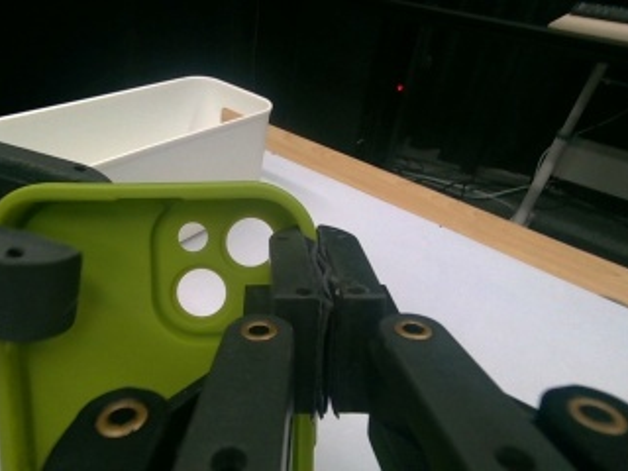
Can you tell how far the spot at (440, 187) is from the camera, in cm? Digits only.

193.8

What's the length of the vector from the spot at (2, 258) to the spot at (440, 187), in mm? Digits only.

1974

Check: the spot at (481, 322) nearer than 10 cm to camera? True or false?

false

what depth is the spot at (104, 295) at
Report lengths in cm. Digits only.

9.1

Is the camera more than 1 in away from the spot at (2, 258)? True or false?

true

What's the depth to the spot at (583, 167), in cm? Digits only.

155.1

